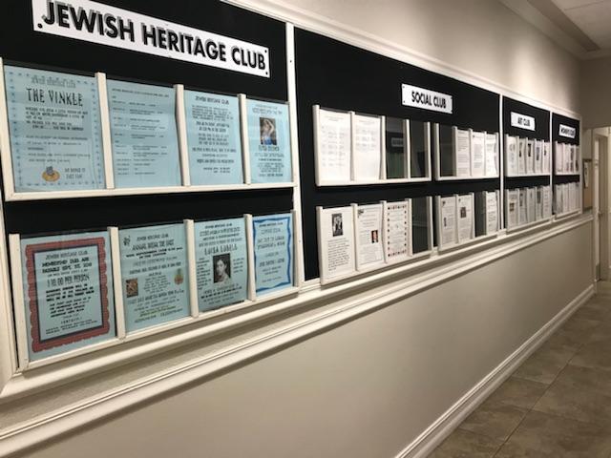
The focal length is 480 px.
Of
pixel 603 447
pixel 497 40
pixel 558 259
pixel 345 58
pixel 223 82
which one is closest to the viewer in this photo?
pixel 223 82

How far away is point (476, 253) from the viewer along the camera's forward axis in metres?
3.48

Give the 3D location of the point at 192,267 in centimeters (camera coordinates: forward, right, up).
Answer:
(154, -36, -12)

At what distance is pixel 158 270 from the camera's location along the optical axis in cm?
147

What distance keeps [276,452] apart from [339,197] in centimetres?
110

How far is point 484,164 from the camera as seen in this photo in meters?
3.48

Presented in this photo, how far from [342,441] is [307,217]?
1066mm

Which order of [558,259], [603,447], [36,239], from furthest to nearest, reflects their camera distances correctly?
1. [558,259]
2. [603,447]
3. [36,239]

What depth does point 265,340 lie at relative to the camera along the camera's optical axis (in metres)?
1.84

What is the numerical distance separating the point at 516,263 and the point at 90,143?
3718 millimetres

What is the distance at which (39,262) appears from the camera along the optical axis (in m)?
1.21

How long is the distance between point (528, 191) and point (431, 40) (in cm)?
201

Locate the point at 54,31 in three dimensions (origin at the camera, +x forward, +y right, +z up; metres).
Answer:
(1.24, -0.64, 0.51)

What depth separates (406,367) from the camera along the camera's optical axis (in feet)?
8.84

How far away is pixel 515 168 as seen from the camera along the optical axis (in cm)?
399

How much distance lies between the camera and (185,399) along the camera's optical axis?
5.11 ft

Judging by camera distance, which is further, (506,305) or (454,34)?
(506,305)

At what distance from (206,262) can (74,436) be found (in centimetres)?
61

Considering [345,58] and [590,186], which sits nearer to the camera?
[345,58]

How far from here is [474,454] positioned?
2.87 metres

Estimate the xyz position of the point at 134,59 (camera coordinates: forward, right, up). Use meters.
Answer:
(1.40, -0.50, 0.49)

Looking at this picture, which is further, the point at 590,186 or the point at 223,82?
the point at 590,186

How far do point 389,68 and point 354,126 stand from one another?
19.5 inches
